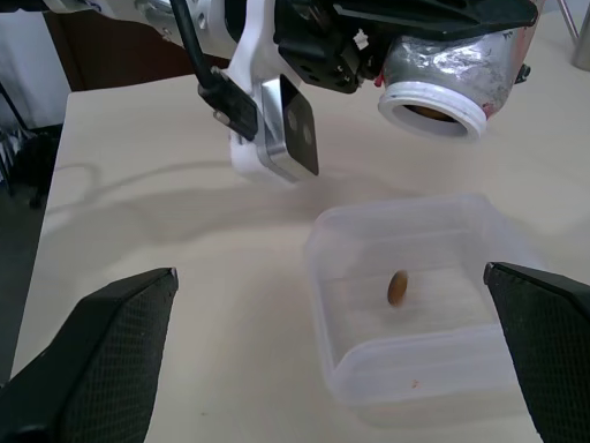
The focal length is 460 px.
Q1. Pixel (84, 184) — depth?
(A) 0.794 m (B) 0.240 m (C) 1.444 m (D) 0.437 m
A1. (D)

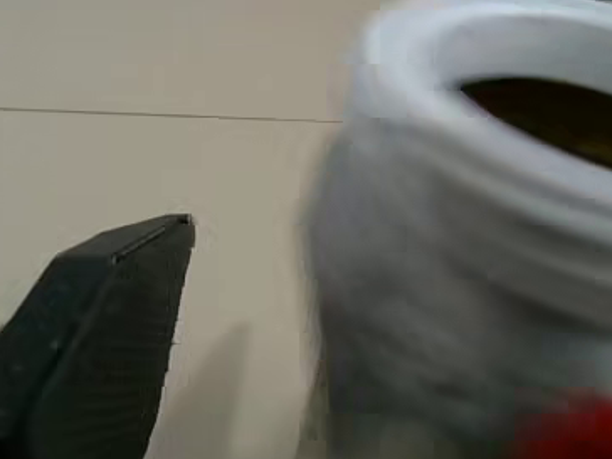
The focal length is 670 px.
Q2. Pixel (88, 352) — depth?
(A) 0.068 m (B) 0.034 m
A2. (A)

